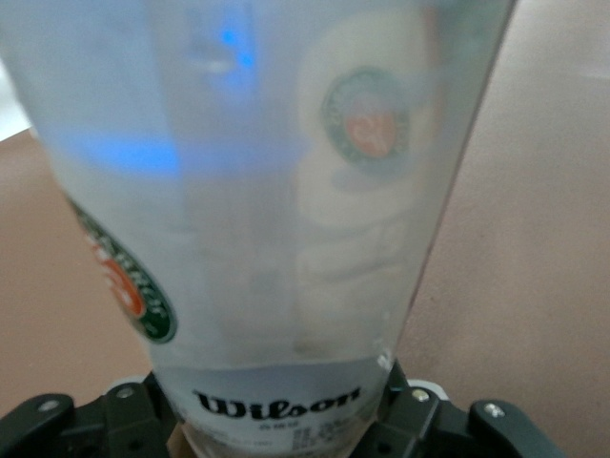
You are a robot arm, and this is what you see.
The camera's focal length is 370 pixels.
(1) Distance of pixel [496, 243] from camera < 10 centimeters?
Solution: No
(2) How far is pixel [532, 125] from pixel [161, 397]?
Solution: Around 34.8 centimeters.
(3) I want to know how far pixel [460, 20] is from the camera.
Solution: That's 10.1 centimeters.
